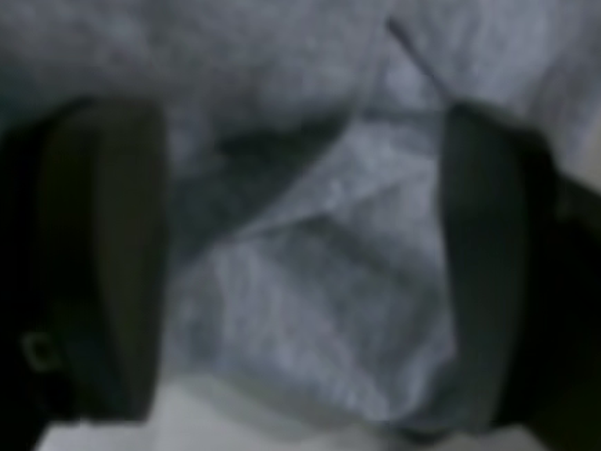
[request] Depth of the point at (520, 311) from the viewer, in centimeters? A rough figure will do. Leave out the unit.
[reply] 9
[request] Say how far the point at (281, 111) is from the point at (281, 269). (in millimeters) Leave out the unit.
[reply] 42
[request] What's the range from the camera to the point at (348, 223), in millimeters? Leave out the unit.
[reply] 192
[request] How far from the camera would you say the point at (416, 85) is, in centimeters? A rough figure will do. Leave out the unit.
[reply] 18
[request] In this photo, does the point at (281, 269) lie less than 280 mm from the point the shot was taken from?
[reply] yes
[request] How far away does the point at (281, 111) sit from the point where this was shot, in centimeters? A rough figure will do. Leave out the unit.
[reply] 17
